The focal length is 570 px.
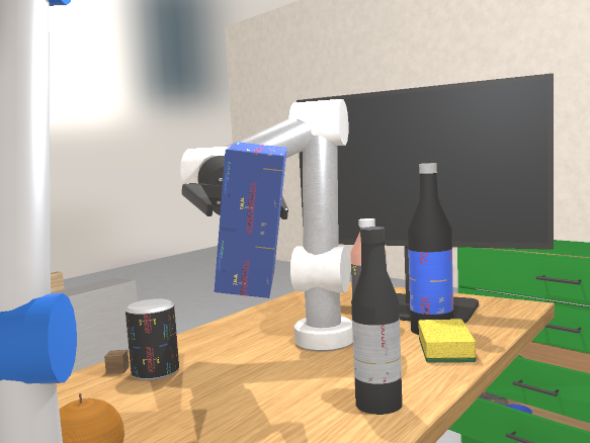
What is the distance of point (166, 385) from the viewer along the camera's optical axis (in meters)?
0.842

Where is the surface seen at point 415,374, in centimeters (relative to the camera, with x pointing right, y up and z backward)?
(17.6, -22.4, -83.4)

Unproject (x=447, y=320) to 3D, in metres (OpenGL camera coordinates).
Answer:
(0.261, -0.168, -0.975)

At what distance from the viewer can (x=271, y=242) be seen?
0.614 m

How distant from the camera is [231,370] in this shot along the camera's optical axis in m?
0.889

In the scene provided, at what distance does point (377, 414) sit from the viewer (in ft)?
2.340

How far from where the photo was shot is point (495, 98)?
1.054 meters

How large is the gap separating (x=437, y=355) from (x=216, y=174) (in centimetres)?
43.3

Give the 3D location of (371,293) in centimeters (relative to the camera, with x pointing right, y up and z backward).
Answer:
(9.5, -8.9, -70.2)

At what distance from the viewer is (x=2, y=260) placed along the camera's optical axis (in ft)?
1.350

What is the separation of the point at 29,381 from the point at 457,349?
641 mm

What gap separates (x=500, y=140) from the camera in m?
1.058

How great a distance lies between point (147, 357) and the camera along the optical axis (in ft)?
2.816

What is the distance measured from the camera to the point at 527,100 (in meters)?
1.029
